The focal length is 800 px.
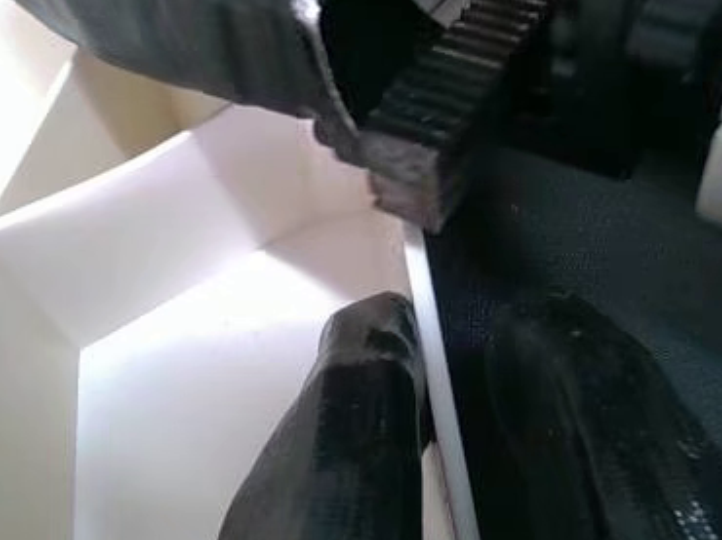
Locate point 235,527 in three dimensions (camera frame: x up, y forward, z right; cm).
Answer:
(-2.3, 7.1, -1.1)

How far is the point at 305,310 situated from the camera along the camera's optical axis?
110 millimetres

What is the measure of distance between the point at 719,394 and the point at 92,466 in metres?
0.082

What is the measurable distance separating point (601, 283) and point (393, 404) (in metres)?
0.055

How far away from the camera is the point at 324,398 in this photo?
79 millimetres

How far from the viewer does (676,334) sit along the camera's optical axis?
11.1 cm

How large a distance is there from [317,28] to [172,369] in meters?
0.059

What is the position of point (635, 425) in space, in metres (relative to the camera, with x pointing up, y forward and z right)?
(-0.013, 0.064, 0.022)

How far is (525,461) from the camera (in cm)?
8.1

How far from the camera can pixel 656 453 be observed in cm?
6.1

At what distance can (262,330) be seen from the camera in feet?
0.340

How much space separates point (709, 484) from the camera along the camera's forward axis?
0.059 metres

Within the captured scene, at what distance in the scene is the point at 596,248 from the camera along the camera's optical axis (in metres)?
0.120

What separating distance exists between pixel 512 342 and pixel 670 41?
39 mm

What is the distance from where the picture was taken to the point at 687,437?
6.3 cm

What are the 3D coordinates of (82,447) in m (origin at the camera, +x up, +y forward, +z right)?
(-0.022, 0.102, -0.035)

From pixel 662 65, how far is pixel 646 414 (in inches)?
1.13
